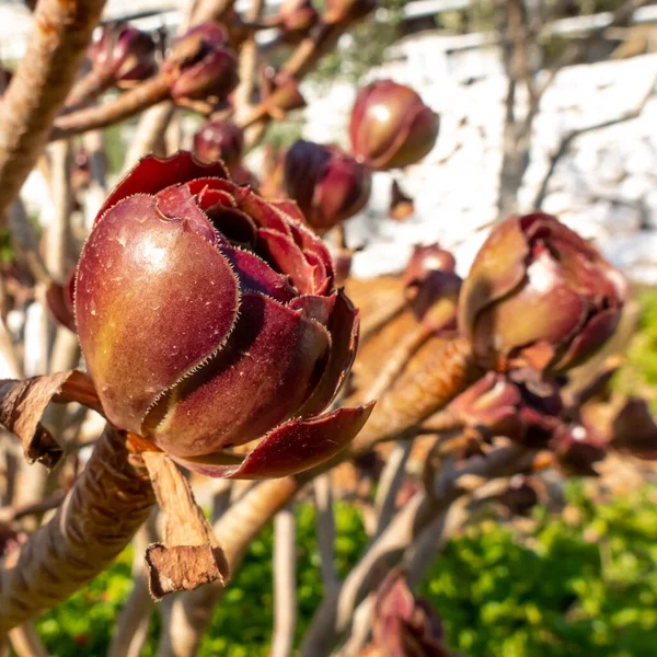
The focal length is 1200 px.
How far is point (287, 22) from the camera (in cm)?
53.3
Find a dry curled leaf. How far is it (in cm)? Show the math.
Location: (181, 534)
Endpoints: (162, 452), (192, 589)
Size in the image = sqrt((192 - 162)^2 + (589 - 452)^2) = 140 px
Real size ≈ 3.1 cm
Distance = focal length * real size / size in the image = 1200 * 3.1 / 140 = 26.6 cm
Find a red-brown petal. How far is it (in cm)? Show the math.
Location: (148, 306)
Endpoints: (133, 430), (154, 198)
Size in the image = sqrt((154 - 133)^2 + (430 - 198)^2) = 233 px
Real size ≈ 5.0 cm
Distance = focal length * real size / size in the image = 1200 * 5.0 / 233 = 25.8 cm
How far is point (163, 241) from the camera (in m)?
0.252
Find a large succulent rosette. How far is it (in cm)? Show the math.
Location: (215, 323)
Endpoints: (125, 179), (304, 468)
Size in the image = sqrt((304 - 125)^2 + (468 - 179)^2) = 340 px
Real size ≈ 7.5 cm
Distance = focal length * real size / size in the image = 1200 * 7.5 / 340 = 26.5 cm
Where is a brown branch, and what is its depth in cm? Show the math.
Location: (285, 490)
Endpoints: (158, 649), (467, 345)
Size in the image = sqrt((467 - 158)^2 + (649 - 345)^2) = 433 px
Real size ≈ 13.5 cm
Distance = focal length * real size / size in the image = 1200 * 13.5 / 433 = 37.4 cm
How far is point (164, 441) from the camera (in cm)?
27.3
